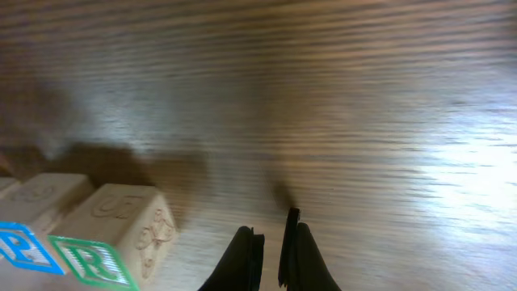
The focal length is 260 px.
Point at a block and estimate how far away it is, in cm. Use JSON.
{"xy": [114, 239], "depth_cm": 9.1}
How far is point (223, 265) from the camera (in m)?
0.063
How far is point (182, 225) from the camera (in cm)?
12.3
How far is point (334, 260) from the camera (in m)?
0.111
